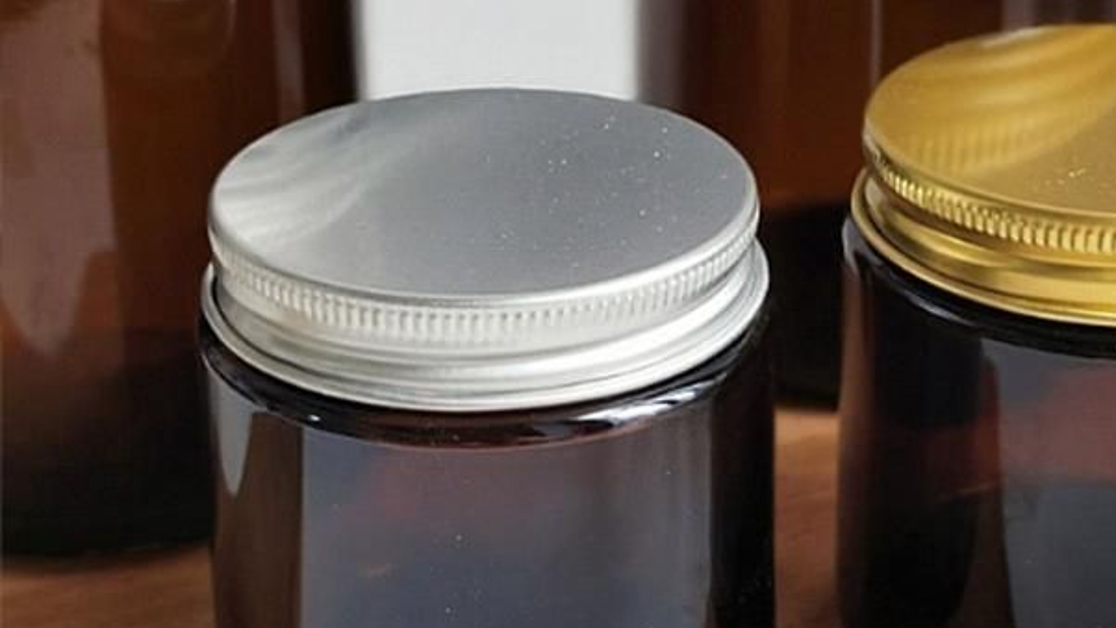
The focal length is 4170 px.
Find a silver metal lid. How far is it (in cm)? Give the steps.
Position in the image: (482, 247)
Edges: (215, 258), (755, 241)
Apparent span = sqrt((755 - 215)^2 + (258 - 241)^2) = 540 px
Real span ≈ 6.9 cm
Distance = focal length * real span / apparent span = 4170 * 6.9 / 540 = 53.3 cm
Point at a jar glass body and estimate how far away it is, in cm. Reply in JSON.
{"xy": [857, 10], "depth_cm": 61.7}
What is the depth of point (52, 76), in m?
0.57
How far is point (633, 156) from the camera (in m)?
0.55
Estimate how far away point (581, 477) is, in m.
0.52
